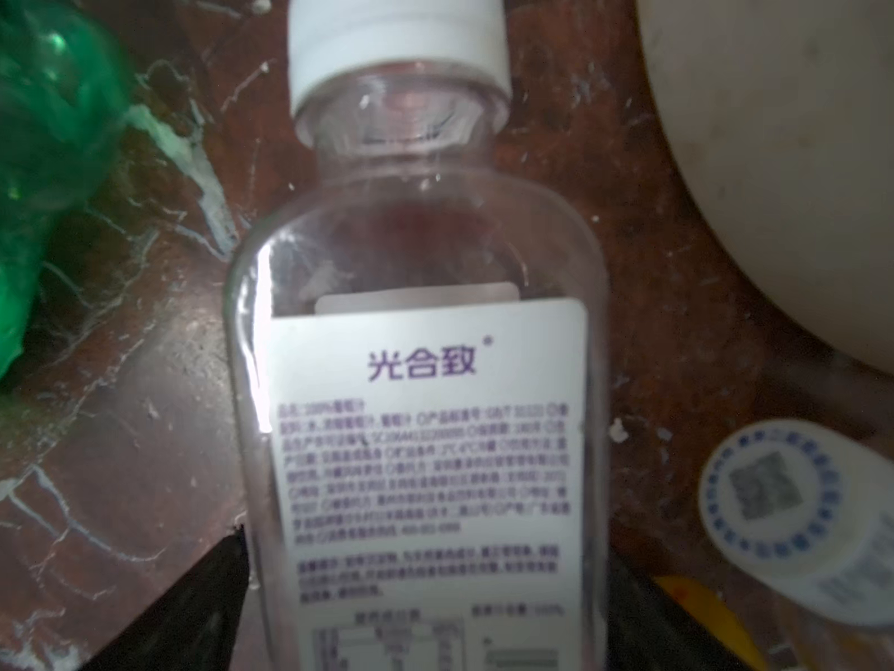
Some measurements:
[request] If this camera image were flipped horizontally twice, which side of the white bottle at x=819, y=515 would the white-capped bottle at x=432, y=567 be on: right or left?
A: left B: right
[reply] A: left
[request] If the white-capped bottle at x=432, y=567 were pushed toward the right edge of the photo, would it get horizontally farther from the white bottle at x=819, y=515?
A: no B: yes
[reply] A: no
